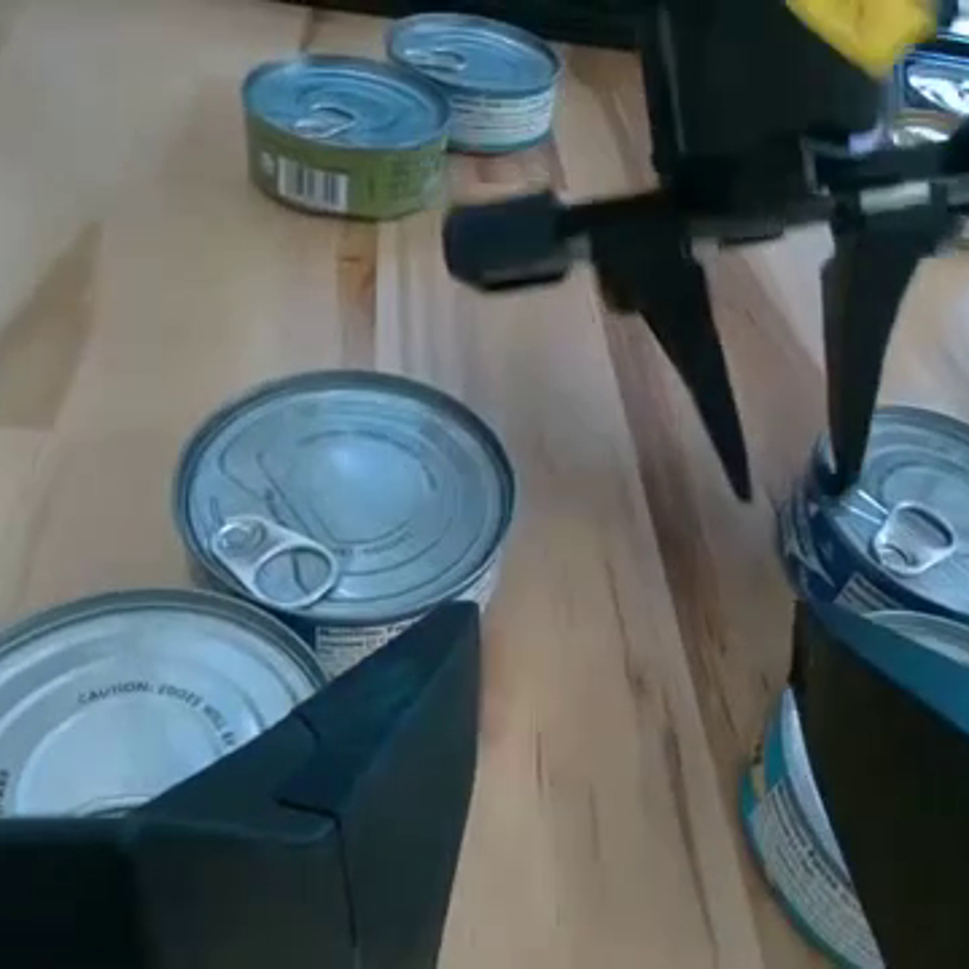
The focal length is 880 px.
<question>If the robot picked up the silver-lidded tin seen at column 343, row 507, which horizontal direction would it need to carry it to reach the silver tin seen at column 946, row 539?</question>
<answer>right</answer>
<question>If the robot's other arm moved the silver lid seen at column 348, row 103 into line with this gripper, toward which side of the image would it move it?</question>
<answer>right</answer>
<question>If the robot picked up the silver lid and carried it to the silver-lidded tin seen at column 343, row 507, would that object end up farther from the camera or closer to it than where it started?</question>
<answer>closer</answer>
<question>Which vertical direction in the frame gets the silver-lidded tin seen at column 343, row 507 over to the silver lid?</question>
<answer>up</answer>
<question>The silver lid is the goal: which vertical direction on screen gets the silver tin seen at column 946, row 539 there?</question>
<answer>up</answer>
